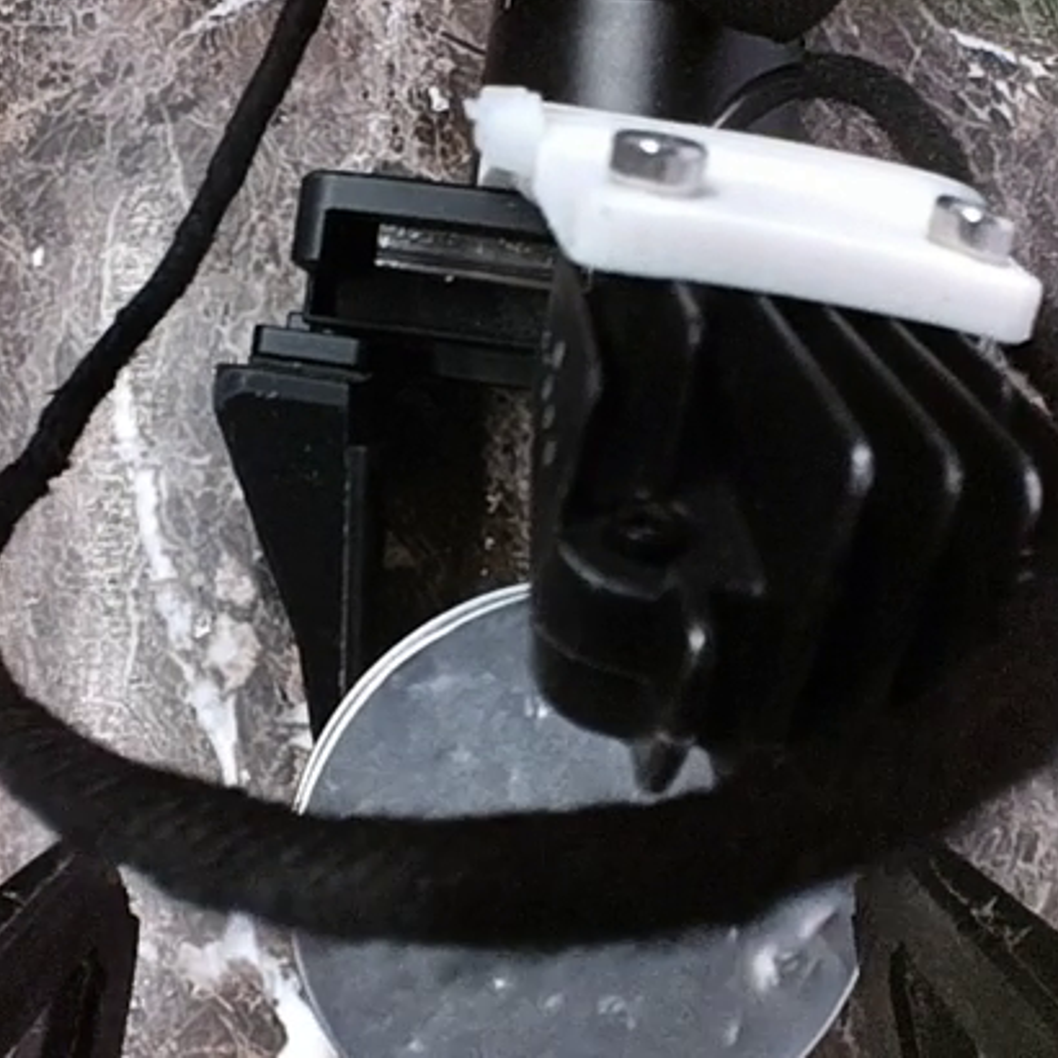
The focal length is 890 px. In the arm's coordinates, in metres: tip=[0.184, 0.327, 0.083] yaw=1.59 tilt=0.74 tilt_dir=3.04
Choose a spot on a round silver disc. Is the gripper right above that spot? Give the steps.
Round silver disc: at (445, 734)
Spot straight below the gripper: (454, 811)
Offset right in the picture ≈ -0.005 m
Offset up in the picture ≈ 0.018 m
Picture right, in the arm's axes = (cos(yaw), sin(yaw)) = (cos(1.59), sin(1.59)) = (-0.019, 1.000)
Picture up, in the arm's axes = (-sin(yaw), cos(yaw)) = (-1.000, -0.019)
Move = offset right · picture right + offset up · picture up = -0.005 · (-0.019, 1.000) + 0.018 · (-1.000, -0.019) = (-0.018, -0.005) m
Target = tip + move = (0.184, 0.327) + (-0.018, -0.005) = (0.166, 0.322) m
Length of the move = √((-0.018)² + (-0.005)²) = 0.019 m
Lined up (within 0.02 m)? 0.019 < 0.02, so yes
